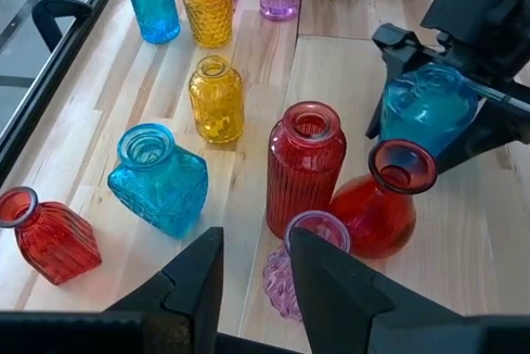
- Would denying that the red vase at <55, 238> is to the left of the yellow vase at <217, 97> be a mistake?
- yes
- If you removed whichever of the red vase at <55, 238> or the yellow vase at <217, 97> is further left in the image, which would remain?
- the yellow vase
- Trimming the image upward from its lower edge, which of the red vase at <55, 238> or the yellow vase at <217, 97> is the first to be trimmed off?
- the red vase
